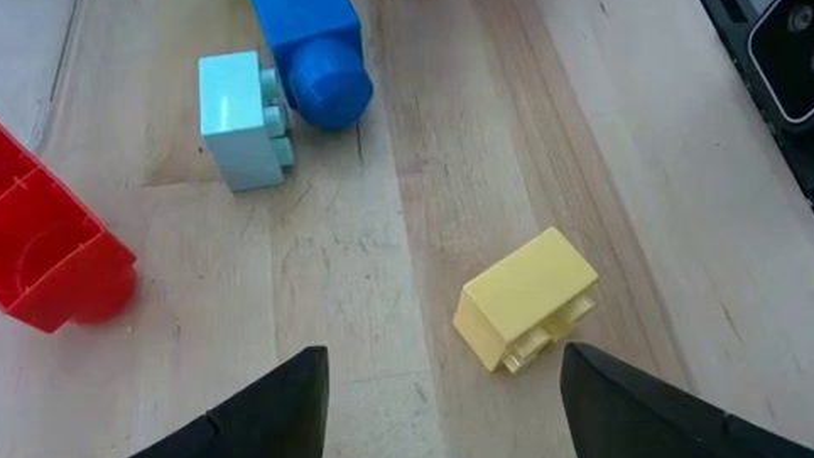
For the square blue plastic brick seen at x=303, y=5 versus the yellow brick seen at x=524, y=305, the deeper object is the square blue plastic brick.
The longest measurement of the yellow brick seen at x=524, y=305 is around four centimetres.
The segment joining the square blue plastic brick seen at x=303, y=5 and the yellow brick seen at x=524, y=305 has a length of thirteen centimetres.
